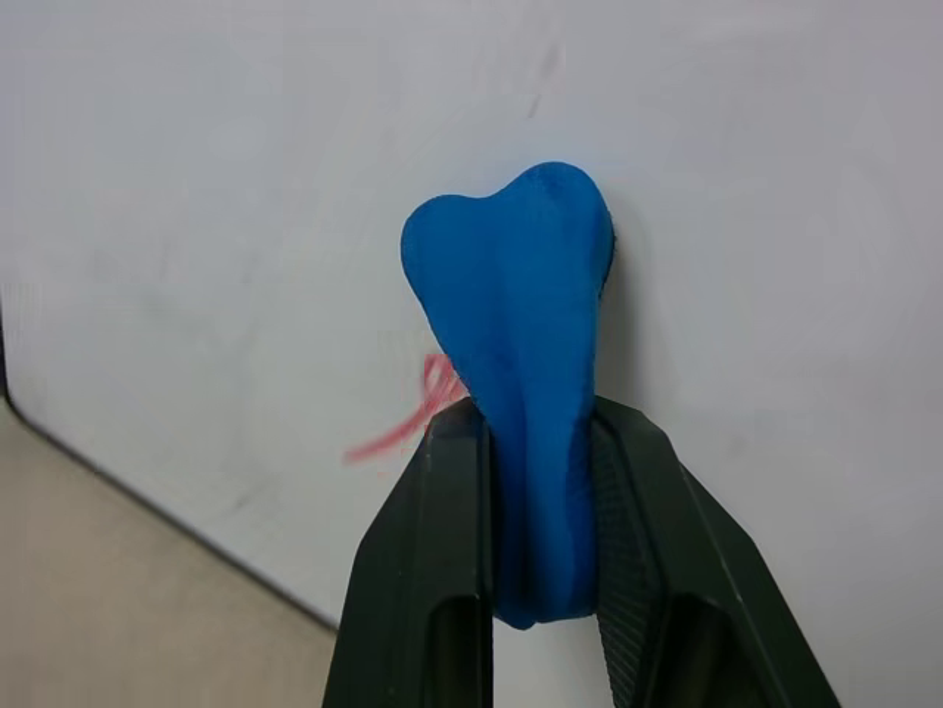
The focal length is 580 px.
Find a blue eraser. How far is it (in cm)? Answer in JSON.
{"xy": [506, 269], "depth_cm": 9.3}
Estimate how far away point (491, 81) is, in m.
0.111
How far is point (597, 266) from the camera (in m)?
0.093
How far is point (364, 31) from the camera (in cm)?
11.7
